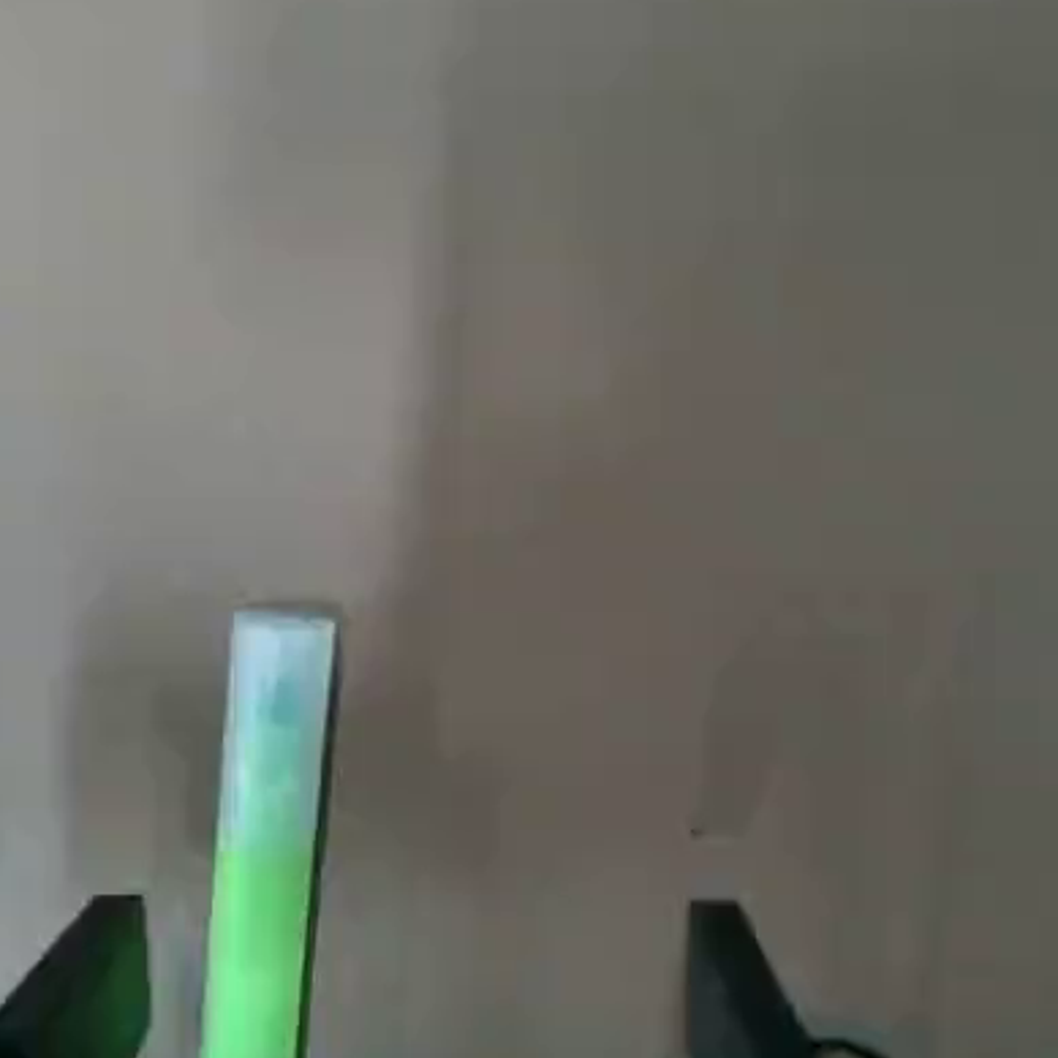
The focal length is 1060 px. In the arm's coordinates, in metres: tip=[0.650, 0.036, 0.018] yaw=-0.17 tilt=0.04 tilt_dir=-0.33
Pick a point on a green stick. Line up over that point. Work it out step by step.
Green stick: at (262, 909)
Where the gripper would land: (424, 894)
Offset right in the picture ≈ -0.024 m
Offset up in the picture ≈ 0.002 m
Picture right, in the arm's axes = (cos(yaw), sin(yaw)) = (cos(-0.17), sin(-0.17)) = (0.986, -0.169)
Picture up, in the arm's axes = (-sin(yaw), cos(yaw)) = (0.169, 0.986)
Move = offset right × picture right + offset up × picture up = -0.024 × (0.986, -0.169) + 0.002 × (0.169, 0.986) = (-0.023, 0.006) m
Target = tip + move = (0.650, 0.036) + (-0.023, 0.006) = (0.627, 0.042) m
Distance to move = √((-0.023)² + 0.006²) = 0.024 m
Lined up before the move (within 0.02 m)? 0.024 ≥ 0.02, so no
